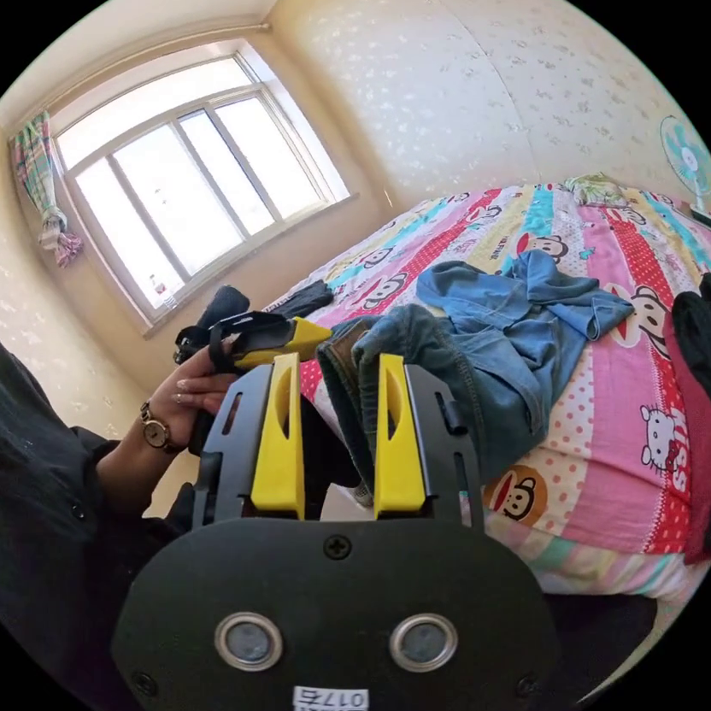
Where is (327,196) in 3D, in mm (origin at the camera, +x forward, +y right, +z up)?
(1674, -198, 1274)

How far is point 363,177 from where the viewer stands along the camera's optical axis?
64.13 inches

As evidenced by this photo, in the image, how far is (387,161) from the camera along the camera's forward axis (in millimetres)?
1455

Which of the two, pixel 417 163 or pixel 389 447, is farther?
pixel 417 163

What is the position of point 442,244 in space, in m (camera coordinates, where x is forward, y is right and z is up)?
(0.729, 0.293, 0.366)

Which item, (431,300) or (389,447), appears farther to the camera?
(431,300)

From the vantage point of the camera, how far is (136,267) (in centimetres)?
99.2

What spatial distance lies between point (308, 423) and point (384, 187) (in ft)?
6.338

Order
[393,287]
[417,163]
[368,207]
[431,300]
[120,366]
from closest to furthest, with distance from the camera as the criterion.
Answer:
[431,300], [393,287], [120,366], [417,163], [368,207]

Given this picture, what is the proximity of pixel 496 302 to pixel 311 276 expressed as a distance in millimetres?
869

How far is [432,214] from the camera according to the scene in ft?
3.752

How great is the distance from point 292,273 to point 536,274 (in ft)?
4.560

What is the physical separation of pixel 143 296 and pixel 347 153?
178.2cm

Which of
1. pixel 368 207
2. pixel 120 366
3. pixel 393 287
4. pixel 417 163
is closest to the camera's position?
pixel 393 287

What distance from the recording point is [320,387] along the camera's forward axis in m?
0.438

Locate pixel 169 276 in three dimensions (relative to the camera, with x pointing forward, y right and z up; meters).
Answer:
(1.139, -1.117, 0.495)

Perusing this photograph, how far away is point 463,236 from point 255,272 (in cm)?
116.2

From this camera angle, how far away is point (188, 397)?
0.188m

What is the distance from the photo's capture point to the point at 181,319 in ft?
3.732

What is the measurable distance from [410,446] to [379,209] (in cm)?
209.1

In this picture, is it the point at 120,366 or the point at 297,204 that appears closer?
the point at 120,366

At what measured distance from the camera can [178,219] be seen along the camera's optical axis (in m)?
1.099

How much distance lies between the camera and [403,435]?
0.253 feet
